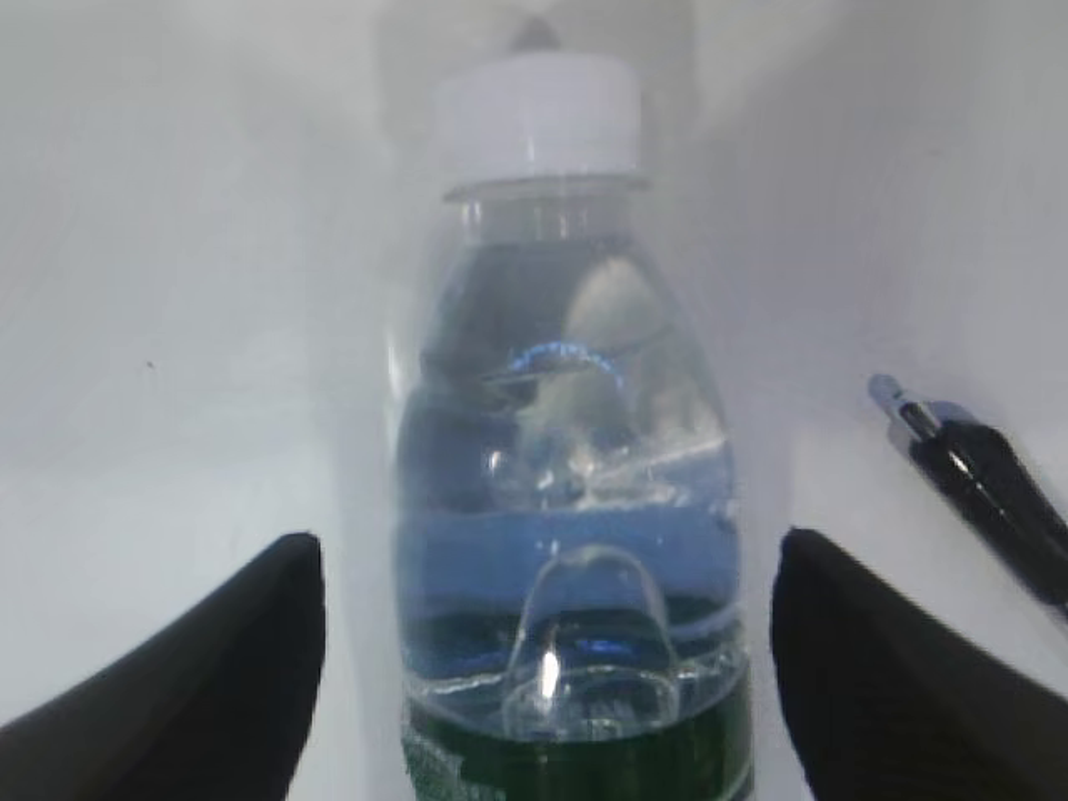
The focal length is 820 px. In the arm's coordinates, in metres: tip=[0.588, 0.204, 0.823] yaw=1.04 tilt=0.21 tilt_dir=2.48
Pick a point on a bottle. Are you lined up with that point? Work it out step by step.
Bottle: pixel (576, 668)
Where the gripper would land: (550, 589)
Gap right in the picture ~ 0.004 m
Gap up in the picture ~ -0.009 m
Picture right, in the arm's axes = (cos(yaw), sin(yaw)) = (cos(1.04), sin(1.04)) = (0.506, 0.862)
Picture up, in the arm's axes = (-sin(yaw), cos(yaw)) = (-0.862, 0.506)
Move = gap right * picture right + gap up * picture up = 0.004 * (0.506, 0.862) + (-0.009) * (-0.862, 0.506) = (0.010, -0.001) m
Goal = tip + move = (0.588, 0.204) + (0.010, -0.001) = (0.598, 0.203) m
Length of the move = sqrt(0.010**2 + (-0.001)**2) = 0.010 m
Lined up (within 0.02 m)? 0.010 < 0.02, so yes
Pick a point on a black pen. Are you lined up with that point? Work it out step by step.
Black pen: pixel (965, 458)
Where the gripper would land: (550, 589)
Gap right in the picture ~ 0.085 m
Gap up in the picture ~ 0.008 m
Picture right, in the arm's axes = (cos(yaw), sin(yaw)) = (cos(1.04), sin(1.04)) = (0.506, 0.862)
Picture up, in the arm's axes = (-sin(yaw), cos(yaw)) = (-0.862, 0.506)
Move = gap right * picture right + gap up * picture up = 0.085 * (0.506, 0.862) + 0.008 * (-0.862, 0.506) = (0.036, 0.077) m
Goal = tip + move = (0.588, 0.204) + (0.036, 0.077) = (0.624, 0.281) m
Length of the move = sqrt(0.036**2 + 0.077**2) = 0.085 m
Lined up (within 0.02 m)? 0.085 >= 0.02, so no
